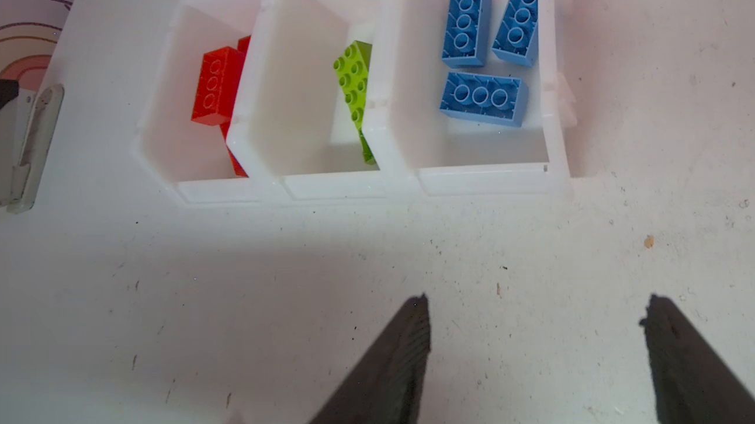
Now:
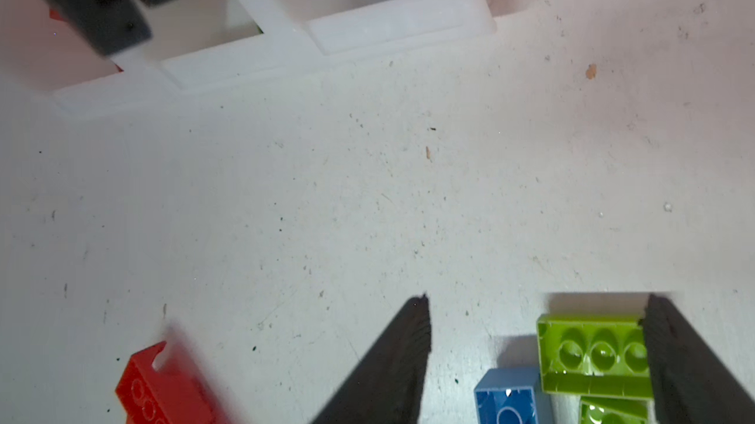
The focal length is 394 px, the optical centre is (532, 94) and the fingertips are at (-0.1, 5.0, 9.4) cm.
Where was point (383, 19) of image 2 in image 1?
[482, 178]
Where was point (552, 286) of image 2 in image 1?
out of view
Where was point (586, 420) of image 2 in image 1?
out of view
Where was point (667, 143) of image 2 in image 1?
[714, 319]
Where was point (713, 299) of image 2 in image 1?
out of view
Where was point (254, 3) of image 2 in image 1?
[383, 154]
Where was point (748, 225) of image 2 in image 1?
out of view
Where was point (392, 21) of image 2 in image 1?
[490, 180]
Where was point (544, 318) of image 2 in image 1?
out of view
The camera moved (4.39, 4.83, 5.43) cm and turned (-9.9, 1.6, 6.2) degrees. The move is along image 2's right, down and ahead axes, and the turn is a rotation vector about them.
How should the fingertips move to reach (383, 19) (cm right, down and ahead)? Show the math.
Same point in image 1: (482, 178)
Lens distortion: small
Corrected for the turn = (482, 178) rotated by (9.9, -1.6, -6.2) degrees = (478, 114)
Disparity in x = 478 - 383 = 95 px
Pixels from centre = 478 - 532 = -54 px
Depth = (focal length * move right - pixels from centre * move ahead) / disparity = (394 * 4.39 - (-54) * 5.43) / 95 = (1729.66 - (-293.22)) / 95 = 2022.88 / 95 = 21.3 cm
Right of the camera ≈ -8.0 cm
Down from the camera ≈ -3.8 cm
From the fingertips = (right, down, depth) - fingertips = (-8.0, -3.8, 21.3) - (-0.1, 5.0, 9.4) = (-7.9, -8.8, 11.9) cm
If I closed now, would that point be between the fingertips? no
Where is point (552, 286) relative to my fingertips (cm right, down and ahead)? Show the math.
Same point in image 1: out of view, so can't triangulate
Depth by eye ≈ 21.2 cm
Right of the camera ≈ 1.1 cm
Down from the camera ≈ 9.7 cm
From the fingertips = (right, down, depth) - fingertips = (1.1, 9.7, 21.2) - (-0.1, 5.0, 9.4) = (1.2, 4.7, 11.8) cm
If I closed now, would that point be between the fingertips? no
